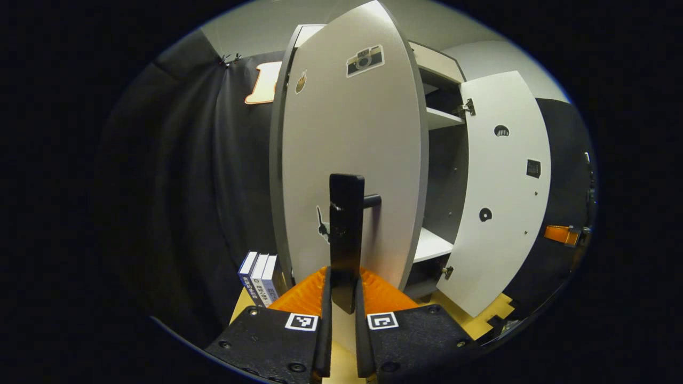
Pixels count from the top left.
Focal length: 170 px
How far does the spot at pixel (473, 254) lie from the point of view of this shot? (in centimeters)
The spot at pixel (473, 254) sits about 14 cm away.
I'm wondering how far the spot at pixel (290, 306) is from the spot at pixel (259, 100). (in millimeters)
Roughly 359 mm in a straight line.
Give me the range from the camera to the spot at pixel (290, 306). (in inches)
About 3 in from the camera.
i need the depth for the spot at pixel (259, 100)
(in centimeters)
That's 26 cm.
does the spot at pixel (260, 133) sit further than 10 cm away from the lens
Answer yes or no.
Yes
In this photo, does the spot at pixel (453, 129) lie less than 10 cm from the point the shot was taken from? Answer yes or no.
No
